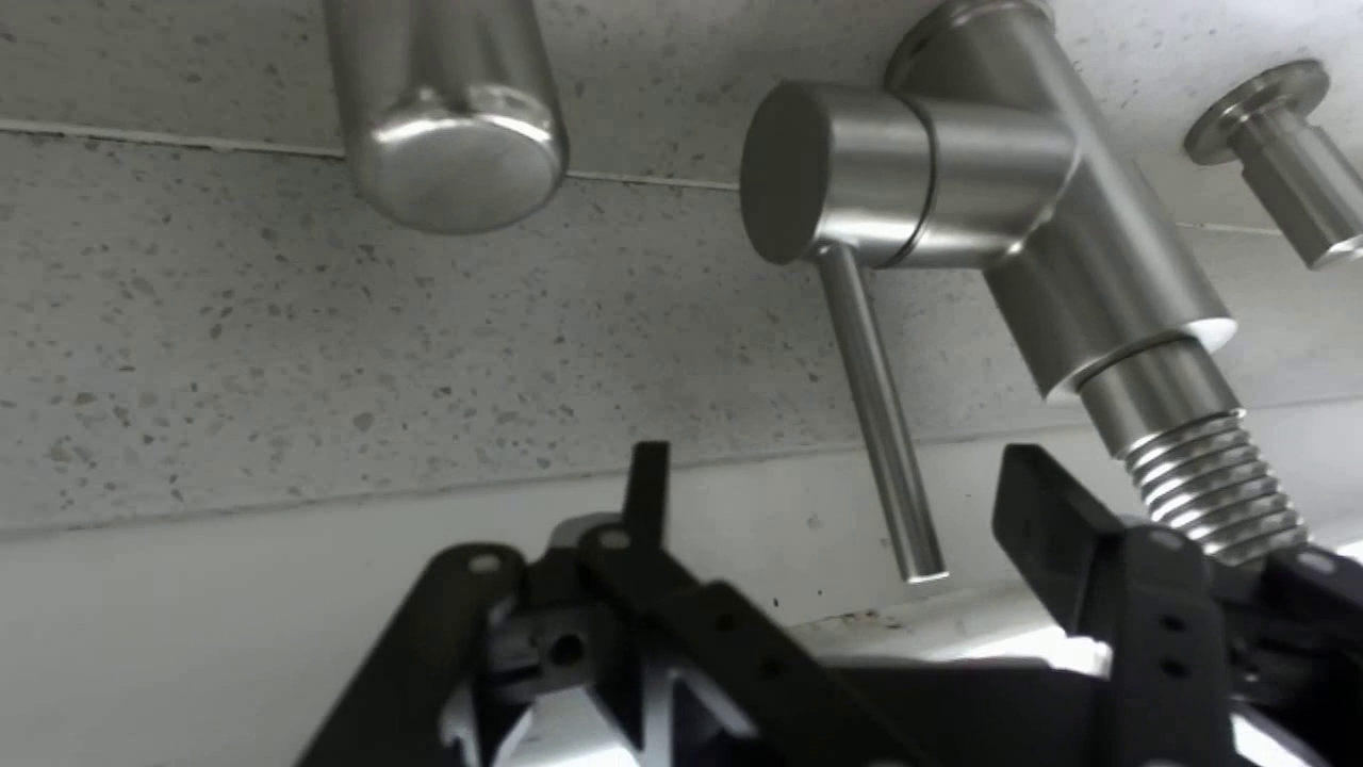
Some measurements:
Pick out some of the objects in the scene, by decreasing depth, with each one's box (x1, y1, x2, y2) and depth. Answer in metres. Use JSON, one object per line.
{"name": "metal cylinder", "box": [1185, 60, 1363, 271], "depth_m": 0.296}
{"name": "metal cylinder", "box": [886, 0, 1235, 401], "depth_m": 0.194}
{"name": "metal cylinder", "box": [887, 98, 1077, 268], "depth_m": 0.193}
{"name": "brushed metal faucet", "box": [740, 0, 1308, 581], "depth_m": 0.191}
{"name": "metal cylinder", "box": [740, 82, 932, 266], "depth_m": 0.178}
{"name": "metal cylinder", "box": [815, 244, 947, 582], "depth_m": 0.162}
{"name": "metal cylinder", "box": [325, 0, 568, 233], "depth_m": 0.136}

